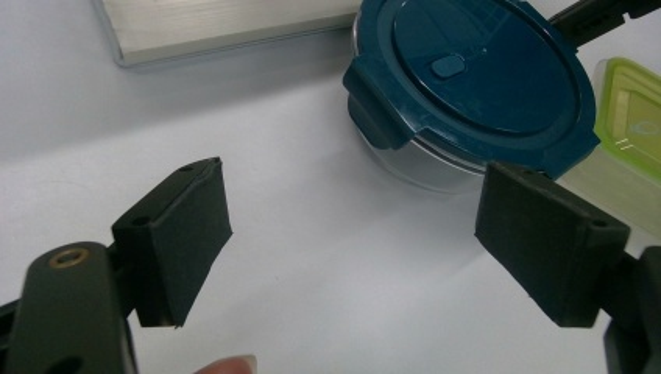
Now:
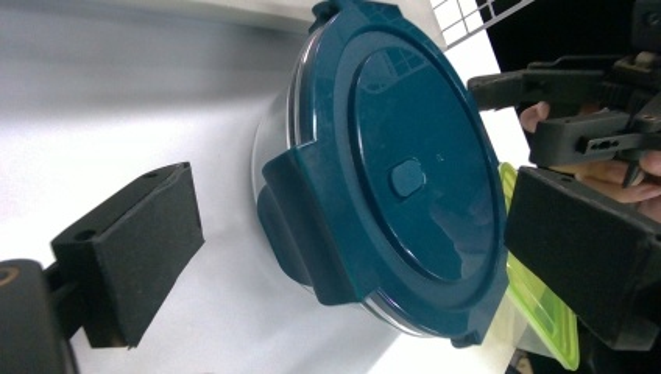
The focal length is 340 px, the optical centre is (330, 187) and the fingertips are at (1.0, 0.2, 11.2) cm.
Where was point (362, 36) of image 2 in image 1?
out of view
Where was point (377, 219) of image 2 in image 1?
[421, 90]
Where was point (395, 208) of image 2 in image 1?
[437, 84]
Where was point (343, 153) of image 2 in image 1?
[389, 57]
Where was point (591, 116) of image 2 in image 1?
out of view
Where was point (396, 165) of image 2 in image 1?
[436, 60]
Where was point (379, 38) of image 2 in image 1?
out of view
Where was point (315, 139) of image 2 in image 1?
[366, 51]
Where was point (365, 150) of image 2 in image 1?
[405, 53]
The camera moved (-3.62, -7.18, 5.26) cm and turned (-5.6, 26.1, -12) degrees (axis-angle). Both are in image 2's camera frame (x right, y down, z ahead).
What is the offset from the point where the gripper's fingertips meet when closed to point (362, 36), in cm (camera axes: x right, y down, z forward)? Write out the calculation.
Same point in image 1: out of view, so can't triangulate
Depth by eye ≈ 13.8 cm
Right of the camera = (x - centre x) · depth / focal length = (362 - 330) · 13.8 / 340 = 1.3 cm
Down from the camera = (y - centre y) · depth / focal length = (36 - 187) · 13.8 / 340 = -6.1 cm
From the fingertips = (right, down, depth) - fingertips = (1.3, -6.1, 13.8) - (1.0, 0.2, 11.2) = (0.3, -6.3, 2.6) cm
Is that point where the fingertips would close? no
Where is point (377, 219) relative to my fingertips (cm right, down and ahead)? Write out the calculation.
Same point in image 1: (421, 90)
Lens distortion: small
Without the rotation = (421, 90) rotated by (5.6, -26.1, 12) degrees = (287, 61)
Disparity in y = 61 - 219 = -158 px
Pixels from centre = 61 - 187 = -126 px
Depth = (focal length · move down - pixels from centre · move ahead) / disparity = (340 · (-7.18) - (-126) · 5.26) / (-158) = (-2441.2 - (-662.76)) / (-158) = -1778.44 / (-158) = 11.3 cm
Right of the camera = (x - centre x) · depth / focal length = (377 - 330) · 11.3 / 340 = 1.6 cm
Down from the camera = (y - centre y) · depth / focal length = (219 - 187) · 11.3 / 340 = 1.1 cm
From the fingertips = (right, down, depth) - fingertips = (1.6, 1.1, 11.3) - (1.0, 0.2, 11.2) = (0.6, 0.9, 0.1) cm
Is that point where the fingertips would close? yes
